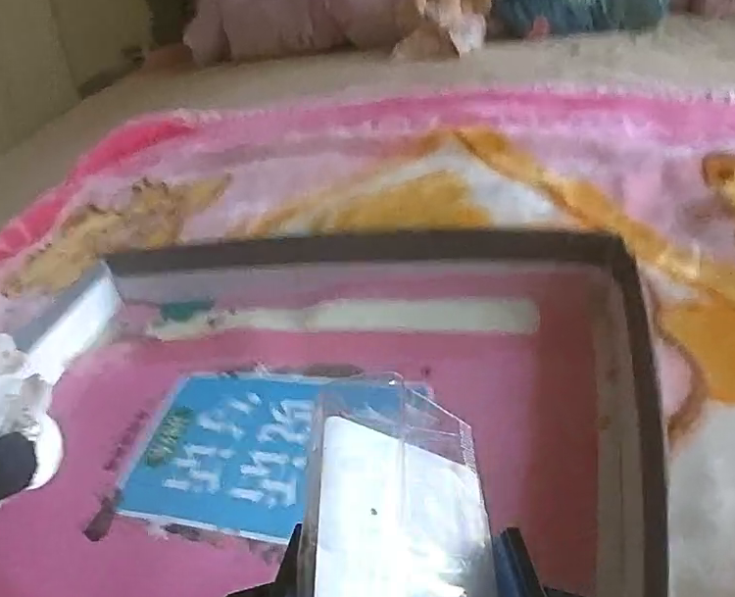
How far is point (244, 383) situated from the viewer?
0.267 metres

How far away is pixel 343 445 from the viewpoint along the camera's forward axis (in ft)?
0.379

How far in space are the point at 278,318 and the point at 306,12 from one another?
1.050 meters

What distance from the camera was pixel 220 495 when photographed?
214mm

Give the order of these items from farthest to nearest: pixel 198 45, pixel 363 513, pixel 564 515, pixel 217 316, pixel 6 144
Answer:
1. pixel 6 144
2. pixel 198 45
3. pixel 217 316
4. pixel 564 515
5. pixel 363 513

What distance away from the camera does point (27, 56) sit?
2.312 metres

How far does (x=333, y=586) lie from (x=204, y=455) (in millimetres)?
157

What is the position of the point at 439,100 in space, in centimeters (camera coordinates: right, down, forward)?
(7.0, -20.2, 58.5)

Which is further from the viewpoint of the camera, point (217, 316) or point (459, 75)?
point (459, 75)

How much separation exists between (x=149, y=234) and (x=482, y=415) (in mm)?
334

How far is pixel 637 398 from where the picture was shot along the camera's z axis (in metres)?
0.191

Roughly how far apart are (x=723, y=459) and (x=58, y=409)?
311 mm

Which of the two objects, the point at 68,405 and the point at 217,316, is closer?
the point at 68,405

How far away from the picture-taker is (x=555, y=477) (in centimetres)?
19.5

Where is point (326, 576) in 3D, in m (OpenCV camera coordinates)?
(-0.007, 0.045, 0.090)

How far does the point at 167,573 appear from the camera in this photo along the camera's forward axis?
0.187 meters

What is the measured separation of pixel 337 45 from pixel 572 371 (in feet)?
3.611

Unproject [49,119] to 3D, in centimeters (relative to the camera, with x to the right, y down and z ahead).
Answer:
(-149.4, -89.7, 248.1)

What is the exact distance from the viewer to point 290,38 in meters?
1.221

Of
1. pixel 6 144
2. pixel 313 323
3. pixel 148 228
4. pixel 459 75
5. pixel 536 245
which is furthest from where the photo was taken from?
pixel 6 144

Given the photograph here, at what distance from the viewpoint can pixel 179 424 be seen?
0.252 metres

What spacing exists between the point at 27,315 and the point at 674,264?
43.1cm

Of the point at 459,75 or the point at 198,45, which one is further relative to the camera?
the point at 198,45
